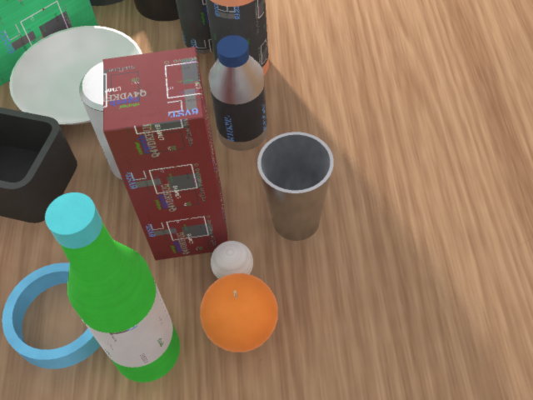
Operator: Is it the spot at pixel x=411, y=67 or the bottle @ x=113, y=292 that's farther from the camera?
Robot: The spot at pixel x=411, y=67 is further.
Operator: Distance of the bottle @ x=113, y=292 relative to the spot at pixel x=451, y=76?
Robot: Straight line: 48.8 cm.
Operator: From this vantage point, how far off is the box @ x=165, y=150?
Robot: 49.3 cm or so.
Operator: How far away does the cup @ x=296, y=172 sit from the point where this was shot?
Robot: Somewhere near 62.2 cm.
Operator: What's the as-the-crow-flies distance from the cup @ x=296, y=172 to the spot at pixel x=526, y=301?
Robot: Looks like 24.3 cm.
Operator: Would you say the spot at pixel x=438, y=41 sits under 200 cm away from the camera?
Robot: Yes.
